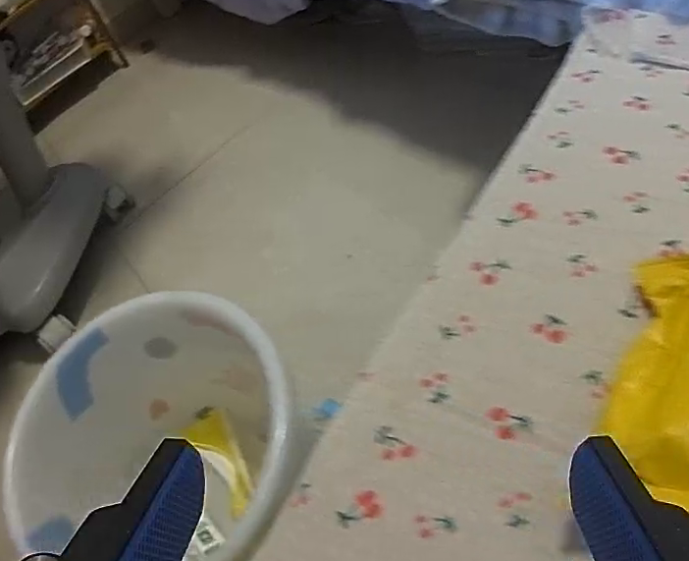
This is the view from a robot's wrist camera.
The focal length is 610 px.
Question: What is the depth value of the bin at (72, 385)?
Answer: Roughly 0.355 m.

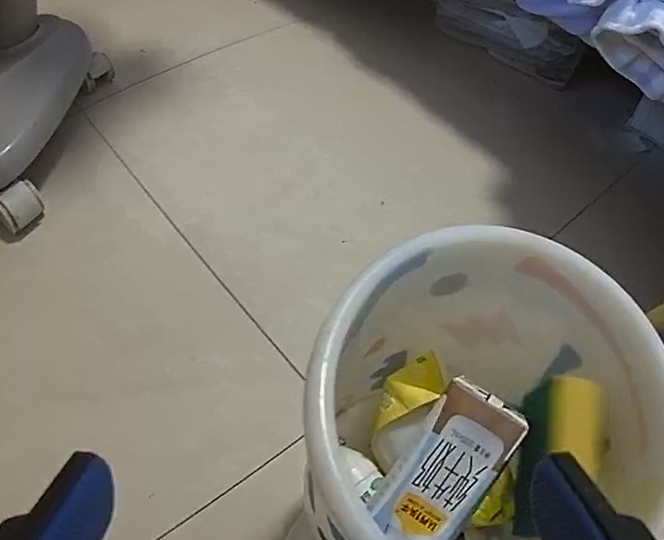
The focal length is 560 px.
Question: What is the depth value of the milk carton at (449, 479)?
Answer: Roughly 0.274 m.

